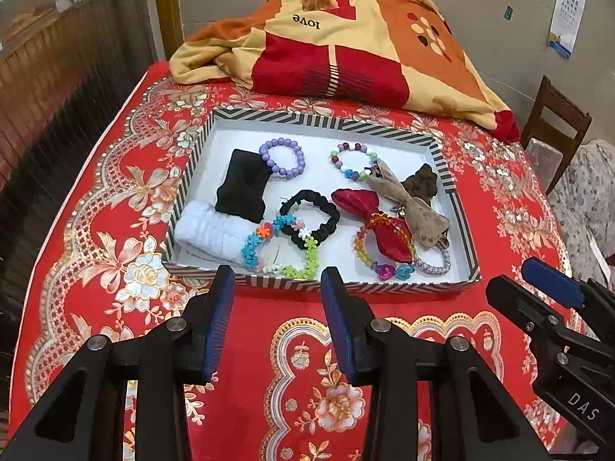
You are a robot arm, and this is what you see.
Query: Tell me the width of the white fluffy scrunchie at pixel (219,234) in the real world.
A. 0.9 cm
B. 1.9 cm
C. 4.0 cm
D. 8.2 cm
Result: C
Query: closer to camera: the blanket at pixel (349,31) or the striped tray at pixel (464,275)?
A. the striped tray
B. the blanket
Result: A
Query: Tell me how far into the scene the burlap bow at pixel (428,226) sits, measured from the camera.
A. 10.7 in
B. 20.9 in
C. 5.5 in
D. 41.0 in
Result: A
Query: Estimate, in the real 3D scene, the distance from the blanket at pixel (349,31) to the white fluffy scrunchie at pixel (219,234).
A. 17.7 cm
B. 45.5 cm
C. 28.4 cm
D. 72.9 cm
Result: B
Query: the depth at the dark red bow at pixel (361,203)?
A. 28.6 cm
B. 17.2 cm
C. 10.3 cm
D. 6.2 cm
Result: A
